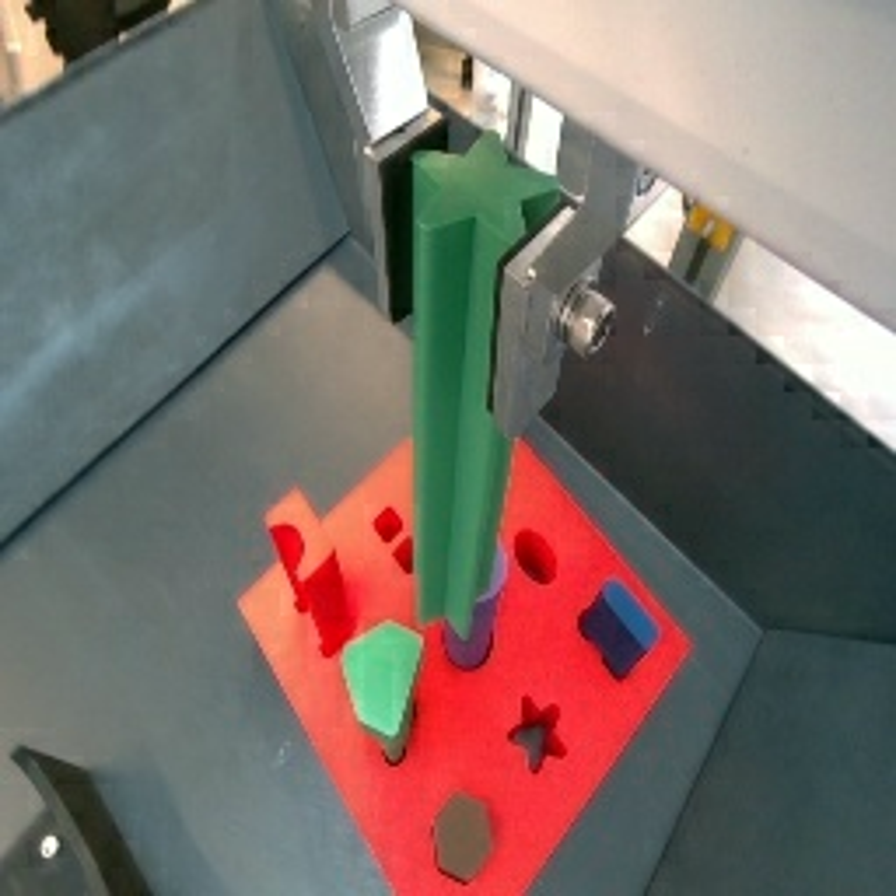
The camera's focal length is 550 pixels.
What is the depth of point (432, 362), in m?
0.14
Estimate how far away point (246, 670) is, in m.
0.42
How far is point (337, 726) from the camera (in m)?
0.36
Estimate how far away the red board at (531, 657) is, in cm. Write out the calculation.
Physical size ≈ 24.2 cm
Opposite edges: (325, 768), (649, 594)
Apparent size = √((649 − 325)² + (768 − 594)²) = 368 px
Distance from the camera = focal length × physical size / apparent size = 550 × 24.2 / 368 = 36.2 cm
